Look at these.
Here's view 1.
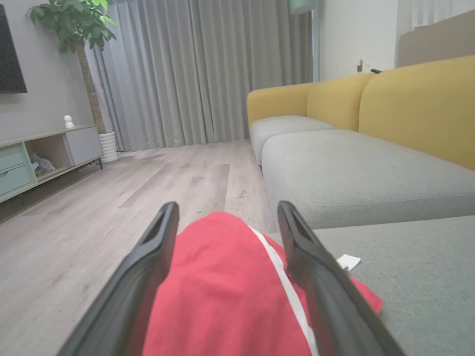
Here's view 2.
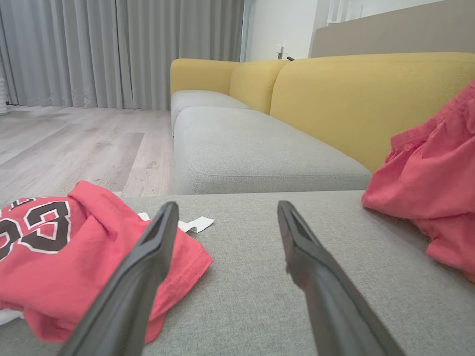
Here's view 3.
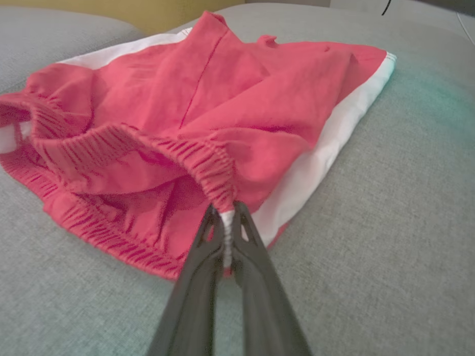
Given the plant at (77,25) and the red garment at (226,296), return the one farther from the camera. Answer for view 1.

plant

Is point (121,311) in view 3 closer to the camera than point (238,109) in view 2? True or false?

true

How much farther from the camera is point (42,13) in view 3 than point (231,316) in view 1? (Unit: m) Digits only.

0.44

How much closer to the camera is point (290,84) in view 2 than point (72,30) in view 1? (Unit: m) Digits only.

1.13

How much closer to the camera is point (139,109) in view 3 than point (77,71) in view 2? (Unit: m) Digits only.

2.87

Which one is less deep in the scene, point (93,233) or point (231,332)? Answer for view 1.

point (231,332)

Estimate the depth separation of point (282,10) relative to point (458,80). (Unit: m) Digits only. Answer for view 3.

0.18

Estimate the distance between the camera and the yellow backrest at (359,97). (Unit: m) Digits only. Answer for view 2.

0.89

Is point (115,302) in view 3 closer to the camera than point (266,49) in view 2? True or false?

true

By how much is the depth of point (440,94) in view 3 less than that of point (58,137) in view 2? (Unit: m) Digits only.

1.64

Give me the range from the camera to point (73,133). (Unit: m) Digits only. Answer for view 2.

2.01

